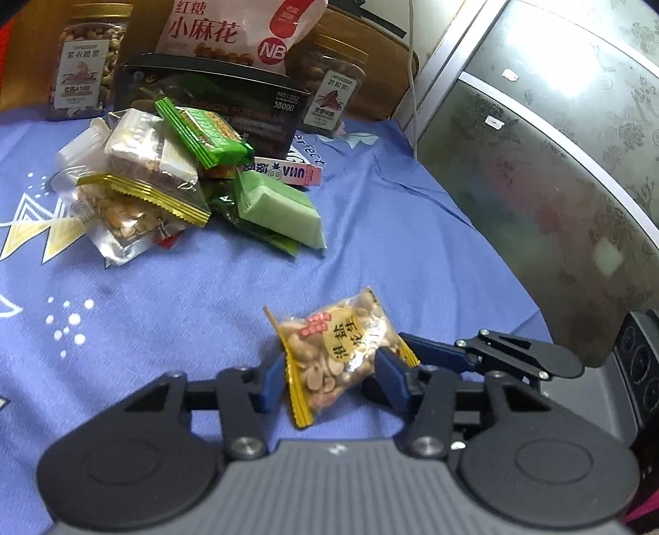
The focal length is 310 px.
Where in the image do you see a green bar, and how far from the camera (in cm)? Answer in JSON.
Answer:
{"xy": [280, 210], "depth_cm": 20.8}

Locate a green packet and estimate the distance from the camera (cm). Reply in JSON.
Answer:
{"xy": [202, 131], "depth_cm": 18.3}

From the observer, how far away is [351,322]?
0.162 metres

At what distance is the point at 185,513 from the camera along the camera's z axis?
0.123ft

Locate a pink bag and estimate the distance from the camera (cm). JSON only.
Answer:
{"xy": [234, 32], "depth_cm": 28.8}

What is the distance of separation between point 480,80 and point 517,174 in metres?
0.227

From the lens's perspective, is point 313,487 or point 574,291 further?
point 574,291

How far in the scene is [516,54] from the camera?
41.5cm

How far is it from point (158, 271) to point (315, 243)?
0.119 m

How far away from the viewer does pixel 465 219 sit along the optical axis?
1.577ft

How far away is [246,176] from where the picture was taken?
20.6 cm

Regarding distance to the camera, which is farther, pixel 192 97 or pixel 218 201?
pixel 192 97

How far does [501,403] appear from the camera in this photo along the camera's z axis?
75mm

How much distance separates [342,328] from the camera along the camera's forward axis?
6.22 inches

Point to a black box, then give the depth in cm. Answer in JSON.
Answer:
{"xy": [214, 103], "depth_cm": 24.5}

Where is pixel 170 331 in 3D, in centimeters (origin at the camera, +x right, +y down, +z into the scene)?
(-8.5, 2.5, 14.0)

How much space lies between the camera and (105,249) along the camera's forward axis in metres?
0.142

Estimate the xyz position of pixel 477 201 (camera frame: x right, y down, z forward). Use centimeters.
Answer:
(28.9, -16.8, 56.9)

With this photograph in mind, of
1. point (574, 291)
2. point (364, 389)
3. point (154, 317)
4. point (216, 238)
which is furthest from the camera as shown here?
point (574, 291)

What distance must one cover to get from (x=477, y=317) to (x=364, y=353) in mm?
185

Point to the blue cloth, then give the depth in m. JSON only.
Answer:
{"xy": [173, 321], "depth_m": 0.144}

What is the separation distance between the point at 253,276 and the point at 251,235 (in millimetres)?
40
